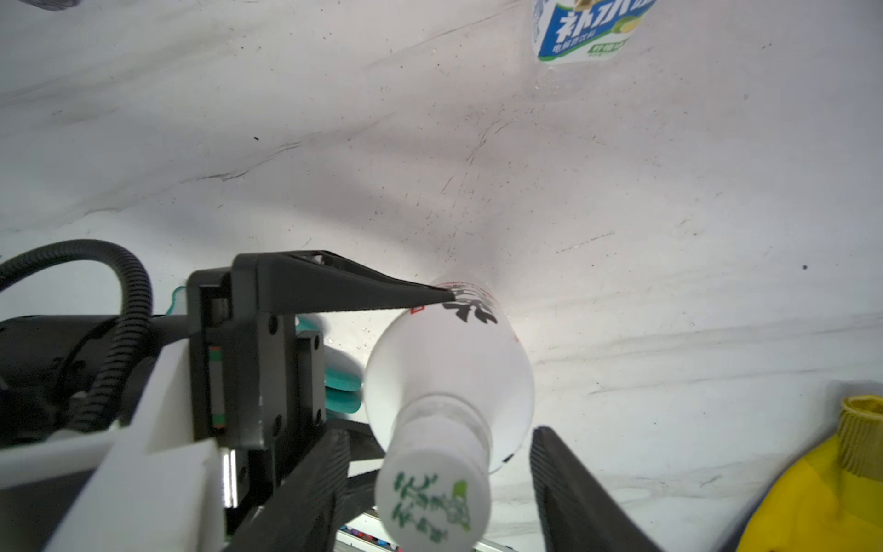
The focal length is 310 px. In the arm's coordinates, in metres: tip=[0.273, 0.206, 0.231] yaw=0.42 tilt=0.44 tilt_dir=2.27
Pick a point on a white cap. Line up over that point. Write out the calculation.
White cap: pixel (433, 485)
Where the gripper would land: (438, 446)
Gap right in the picture ≈ 0.001 m
Gap up in the picture ≈ 0.002 m
Picture right, in the arm's axes = (cos(yaw), sin(yaw)) = (cos(0.42), sin(0.42)) = (0.913, 0.408)
Picture up, in the arm's axes = (-sin(yaw), cos(yaw)) = (-0.408, 0.913)
Move = gap right × picture right + gap up × picture up = 0.001 × (0.913, 0.408) + 0.002 × (-0.408, 0.913) = (0.000, 0.002) m
Goal = tip + move = (0.273, 0.206) + (0.000, 0.002) = (0.273, 0.208) m
Distance to move = √(0.000² + 0.002²) = 0.002 m
Lined up before the move (within 0.02 m)? 0.002 < 0.02, so yes
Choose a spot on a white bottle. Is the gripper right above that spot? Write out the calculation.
White bottle: pixel (449, 376)
Where the gripper would land: (438, 446)
Gap right in the picture ≈ 0.001 m
Gap up in the picture ≈ 0.015 m
Picture right, in the arm's axes = (cos(yaw), sin(yaw)) = (cos(0.42), sin(0.42)) = (0.913, 0.408)
Picture up, in the arm's axes = (-sin(yaw), cos(yaw)) = (-0.408, 0.913)
Move = gap right × picture right + gap up × picture up = 0.001 × (0.913, 0.408) + 0.015 × (-0.408, 0.913) = (-0.005, 0.014) m
Goal = tip + move = (0.273, 0.206) + (-0.005, 0.014) = (0.268, 0.220) m
Distance to move = √((-0.005)² + 0.014²) = 0.015 m
Lined up (within 0.02 m)? 0.015 < 0.02, so yes
